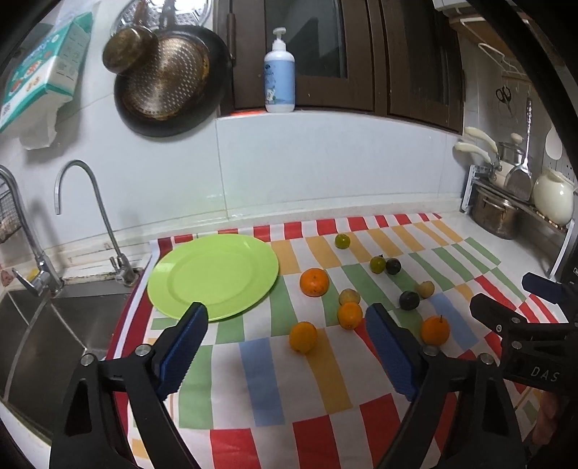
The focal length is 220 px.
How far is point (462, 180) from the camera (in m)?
0.530
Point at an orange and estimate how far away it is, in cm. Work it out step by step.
Pixel: (314, 282)
Edges: (299, 282), (328, 282)
Apparent size = 328 - 299 = 29 px
True size ≈ 4.1 cm
Depth = focal length * true size / apparent size = 220 * 4.1 / 29 = 31.1 cm
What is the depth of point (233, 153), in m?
0.382
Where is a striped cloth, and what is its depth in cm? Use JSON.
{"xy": [251, 403], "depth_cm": 18.0}
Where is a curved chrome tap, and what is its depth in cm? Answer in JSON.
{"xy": [127, 277], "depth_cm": 35.0}
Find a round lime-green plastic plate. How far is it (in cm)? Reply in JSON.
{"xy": [225, 272], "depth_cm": 35.4}
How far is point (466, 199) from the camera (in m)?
0.525
